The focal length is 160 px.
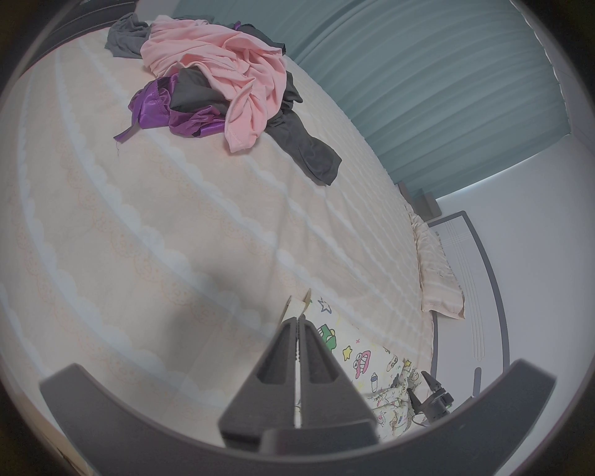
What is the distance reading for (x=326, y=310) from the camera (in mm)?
195

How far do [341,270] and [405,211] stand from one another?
952mm

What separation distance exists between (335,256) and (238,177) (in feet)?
0.596

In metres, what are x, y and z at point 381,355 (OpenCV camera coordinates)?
(0.159, 0.221, 0.239)

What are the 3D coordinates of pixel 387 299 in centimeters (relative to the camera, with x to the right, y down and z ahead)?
(21.9, 14.7, 34.0)

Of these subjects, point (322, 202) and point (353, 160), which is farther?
point (353, 160)

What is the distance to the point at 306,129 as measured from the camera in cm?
34.2

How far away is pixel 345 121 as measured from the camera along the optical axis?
2.428ft

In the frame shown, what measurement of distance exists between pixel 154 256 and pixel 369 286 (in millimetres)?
332

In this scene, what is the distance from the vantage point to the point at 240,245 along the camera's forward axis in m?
0.156

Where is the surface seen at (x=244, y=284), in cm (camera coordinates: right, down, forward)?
(-4.9, 4.4, 14.5)

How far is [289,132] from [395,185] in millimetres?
1566

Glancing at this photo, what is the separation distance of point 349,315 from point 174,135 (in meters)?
0.341

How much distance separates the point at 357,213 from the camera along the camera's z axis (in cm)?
36.2

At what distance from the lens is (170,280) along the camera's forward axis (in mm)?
105

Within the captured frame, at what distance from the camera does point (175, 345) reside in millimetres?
90

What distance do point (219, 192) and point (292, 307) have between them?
15.0cm

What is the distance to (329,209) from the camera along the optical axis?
0.935 feet

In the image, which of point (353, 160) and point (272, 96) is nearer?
point (272, 96)

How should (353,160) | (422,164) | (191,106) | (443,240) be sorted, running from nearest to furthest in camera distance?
(191,106), (353,160), (443,240), (422,164)

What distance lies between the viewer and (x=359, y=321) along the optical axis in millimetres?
242

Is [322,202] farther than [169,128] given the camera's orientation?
Yes

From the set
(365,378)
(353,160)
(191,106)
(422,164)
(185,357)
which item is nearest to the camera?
(185,357)
